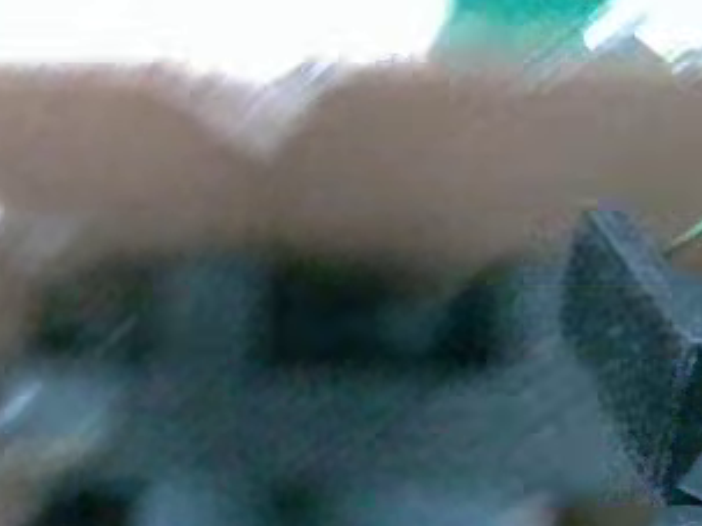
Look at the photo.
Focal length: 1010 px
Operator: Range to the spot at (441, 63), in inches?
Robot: I'd say 10.8 inches.
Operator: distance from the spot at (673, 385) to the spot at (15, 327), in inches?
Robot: Somewhere around 12.8 inches.
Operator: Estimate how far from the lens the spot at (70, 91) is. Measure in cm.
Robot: Its depth is about 28.8 centimeters.
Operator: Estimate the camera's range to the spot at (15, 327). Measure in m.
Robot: Roughly 0.404 meters from the viewpoint.
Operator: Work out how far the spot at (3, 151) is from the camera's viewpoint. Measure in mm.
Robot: 323 millimeters or so.
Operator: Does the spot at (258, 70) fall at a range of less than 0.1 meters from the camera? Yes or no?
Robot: no
